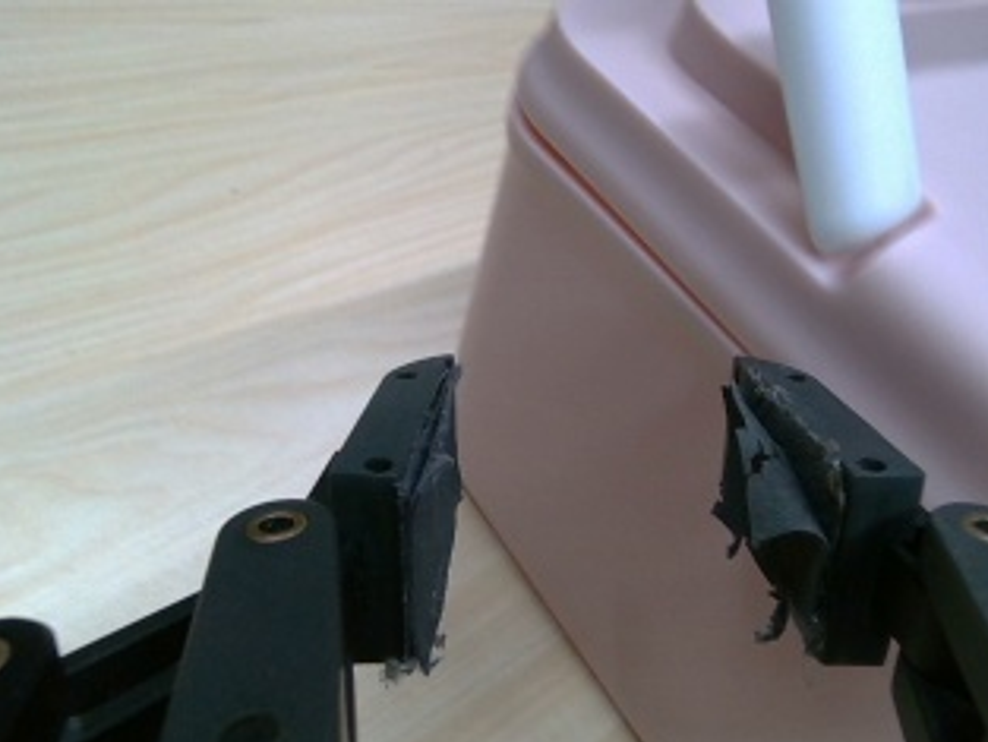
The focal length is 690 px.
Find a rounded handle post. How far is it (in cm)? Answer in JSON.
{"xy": [844, 127], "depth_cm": 11.6}
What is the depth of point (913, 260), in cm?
11.8
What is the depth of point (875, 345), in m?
0.119
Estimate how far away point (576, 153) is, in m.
0.152
